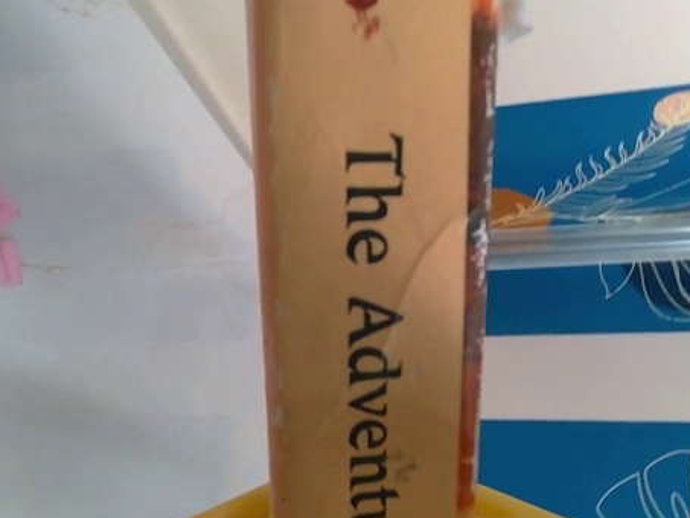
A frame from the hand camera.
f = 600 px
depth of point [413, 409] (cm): 5
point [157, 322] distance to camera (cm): 47
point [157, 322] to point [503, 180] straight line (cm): 43
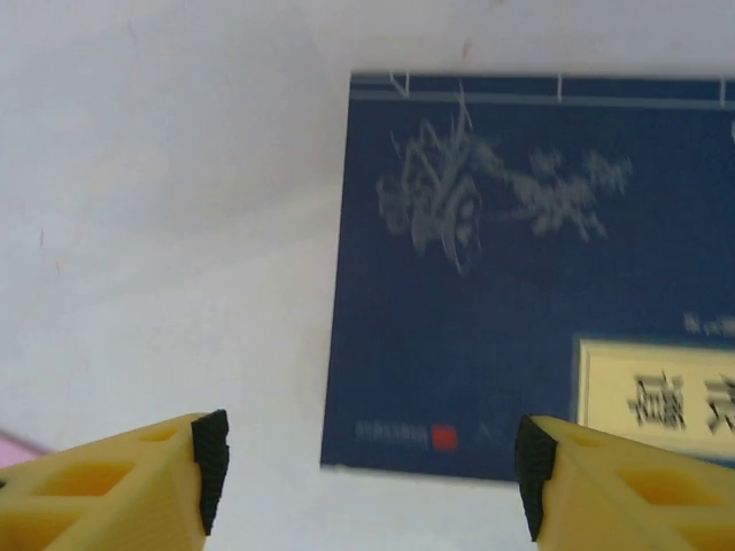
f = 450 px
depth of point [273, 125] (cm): 16
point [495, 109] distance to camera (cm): 15
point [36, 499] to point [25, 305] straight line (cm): 14
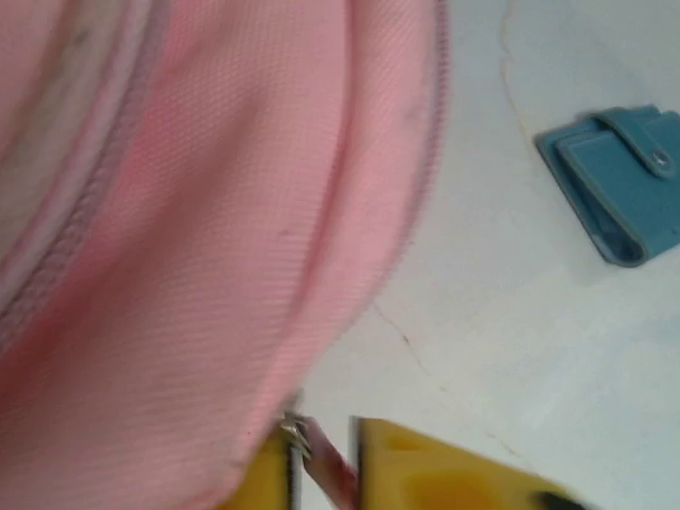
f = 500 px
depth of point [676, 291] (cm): 26
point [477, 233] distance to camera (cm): 23
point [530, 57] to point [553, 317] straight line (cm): 16
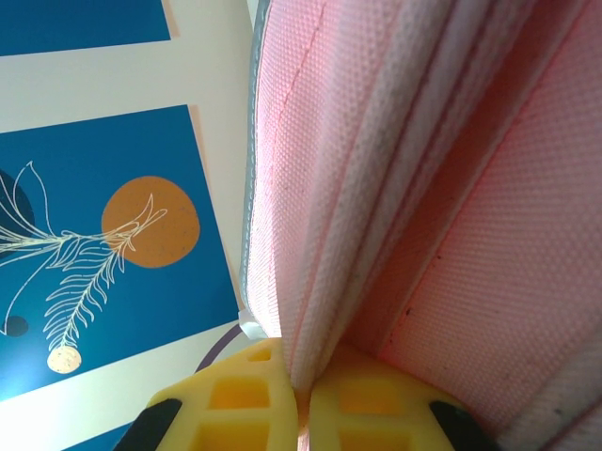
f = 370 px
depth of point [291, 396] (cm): 6
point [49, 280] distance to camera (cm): 59
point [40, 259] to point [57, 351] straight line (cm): 16
